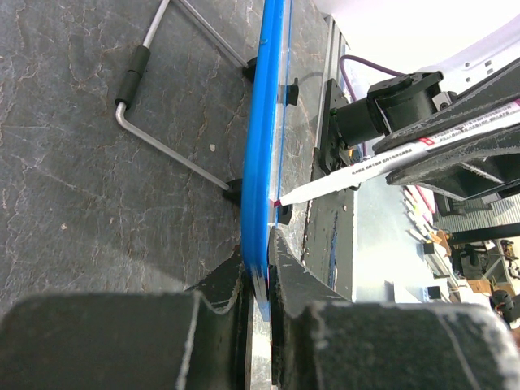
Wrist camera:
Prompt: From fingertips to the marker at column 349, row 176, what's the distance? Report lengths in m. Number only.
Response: 0.056

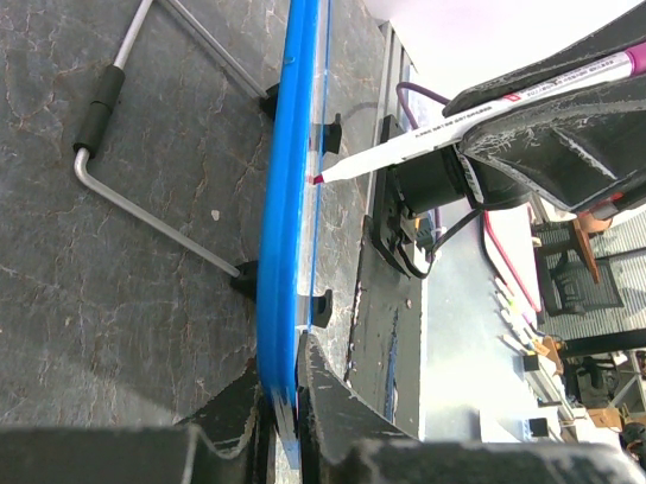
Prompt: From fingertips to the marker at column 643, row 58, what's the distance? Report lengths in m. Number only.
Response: 0.173

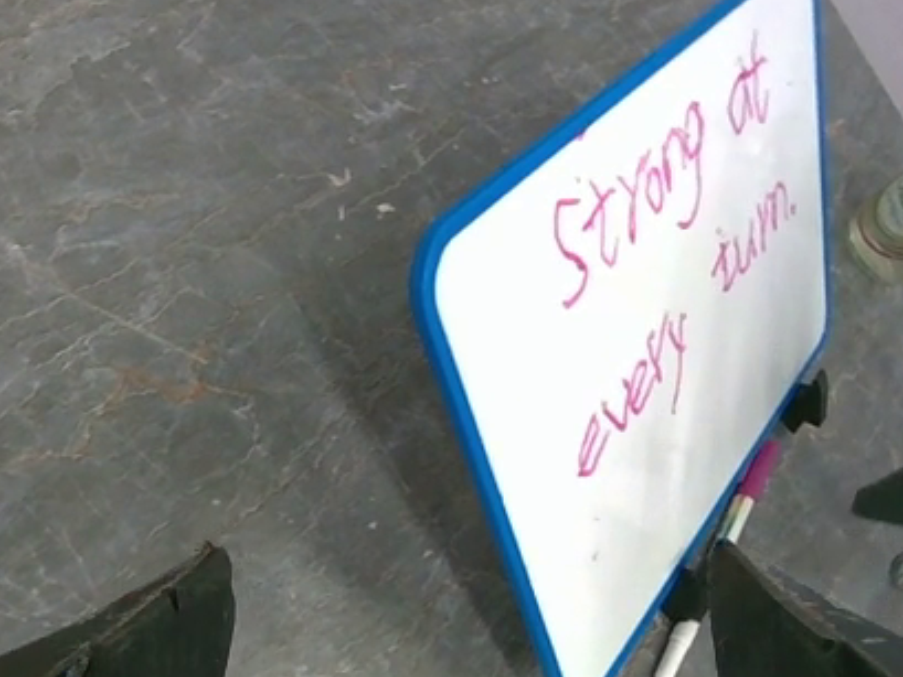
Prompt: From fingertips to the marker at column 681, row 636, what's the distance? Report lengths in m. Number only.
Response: 0.277

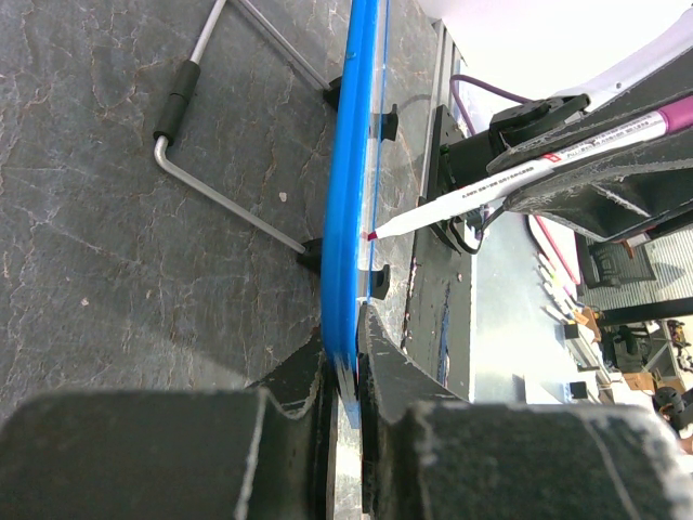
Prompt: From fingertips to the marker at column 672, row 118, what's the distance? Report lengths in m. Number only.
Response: 0.152

